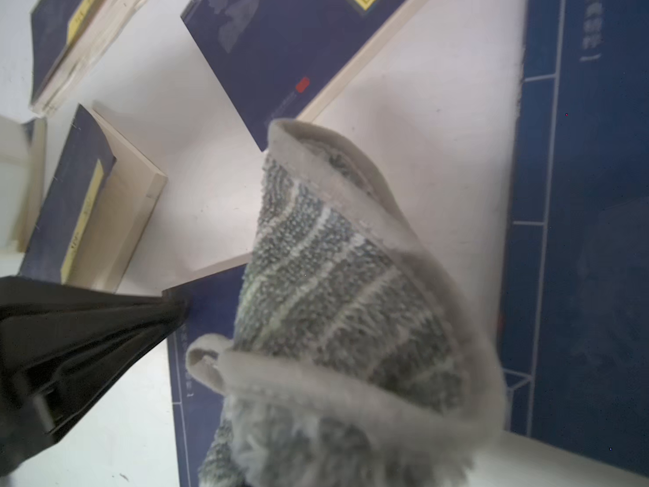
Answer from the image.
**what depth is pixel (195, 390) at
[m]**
Pixel (195, 390) sits about 0.167 metres away.

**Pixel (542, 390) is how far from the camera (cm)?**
Pixel (542, 390) sits about 11.0 centimetres away.

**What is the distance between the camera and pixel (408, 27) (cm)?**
Close to 13.9 centimetres.

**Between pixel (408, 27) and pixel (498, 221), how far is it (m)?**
I'd say 0.088 metres.

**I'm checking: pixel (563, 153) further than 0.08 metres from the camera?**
yes

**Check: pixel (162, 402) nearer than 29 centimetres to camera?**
yes

